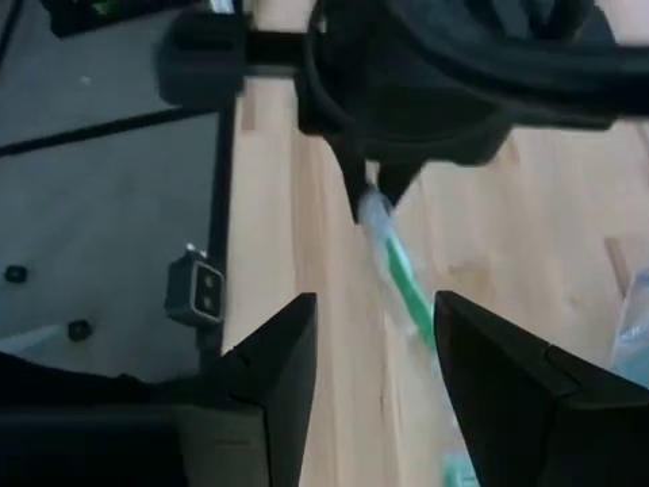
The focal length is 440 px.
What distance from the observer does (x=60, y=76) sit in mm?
1995

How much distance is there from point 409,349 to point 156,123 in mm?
1631

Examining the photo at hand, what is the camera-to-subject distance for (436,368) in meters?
0.330

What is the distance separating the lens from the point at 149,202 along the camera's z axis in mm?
1555

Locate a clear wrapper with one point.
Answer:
[399, 276]

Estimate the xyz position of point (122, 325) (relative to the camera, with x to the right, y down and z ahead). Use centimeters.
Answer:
(-62.1, 25.1, 138.0)

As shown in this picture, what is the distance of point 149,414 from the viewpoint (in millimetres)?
37

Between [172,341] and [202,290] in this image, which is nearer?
[202,290]

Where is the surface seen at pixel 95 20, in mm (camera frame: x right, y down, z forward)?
(-318, -309, 618)

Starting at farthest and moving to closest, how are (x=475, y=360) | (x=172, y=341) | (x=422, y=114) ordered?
(x=172, y=341), (x=422, y=114), (x=475, y=360)

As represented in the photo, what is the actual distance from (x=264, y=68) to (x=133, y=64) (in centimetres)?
201.6

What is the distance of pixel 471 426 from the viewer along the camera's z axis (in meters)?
0.093

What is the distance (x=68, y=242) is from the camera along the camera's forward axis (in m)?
1.576

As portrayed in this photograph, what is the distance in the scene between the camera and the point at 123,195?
160.1 cm

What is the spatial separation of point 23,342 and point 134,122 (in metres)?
0.877

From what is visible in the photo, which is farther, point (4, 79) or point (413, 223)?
point (4, 79)

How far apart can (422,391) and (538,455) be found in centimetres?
27.6

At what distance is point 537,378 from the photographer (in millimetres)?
65
